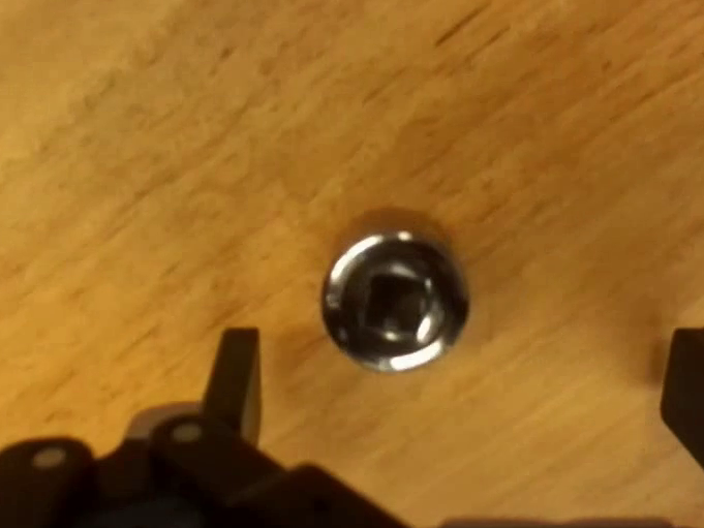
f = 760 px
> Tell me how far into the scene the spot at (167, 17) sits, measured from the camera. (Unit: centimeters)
15.5
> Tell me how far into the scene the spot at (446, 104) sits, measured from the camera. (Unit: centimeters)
15.7
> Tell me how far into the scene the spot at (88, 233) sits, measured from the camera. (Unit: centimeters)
16.5
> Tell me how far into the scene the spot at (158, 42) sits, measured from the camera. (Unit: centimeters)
15.6
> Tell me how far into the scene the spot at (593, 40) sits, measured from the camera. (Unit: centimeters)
15.4
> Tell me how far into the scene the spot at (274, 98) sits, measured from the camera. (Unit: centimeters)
15.8
